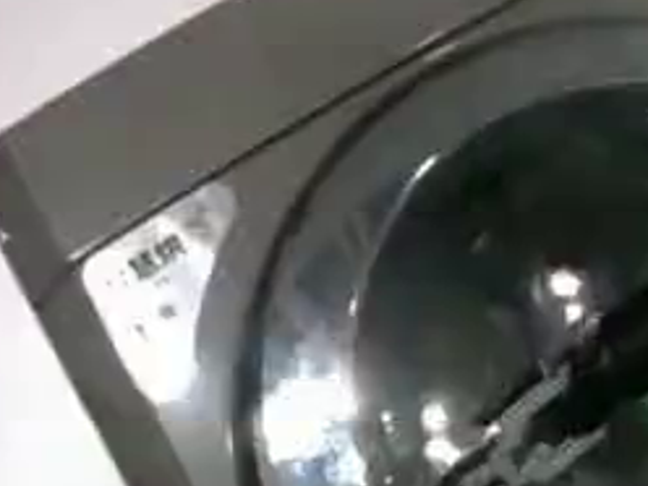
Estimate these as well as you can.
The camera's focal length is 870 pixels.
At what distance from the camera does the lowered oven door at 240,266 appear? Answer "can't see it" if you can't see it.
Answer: can't see it
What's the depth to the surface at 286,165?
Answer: 64.0 centimetres
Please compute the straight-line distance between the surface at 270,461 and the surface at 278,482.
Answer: 1.5 centimetres
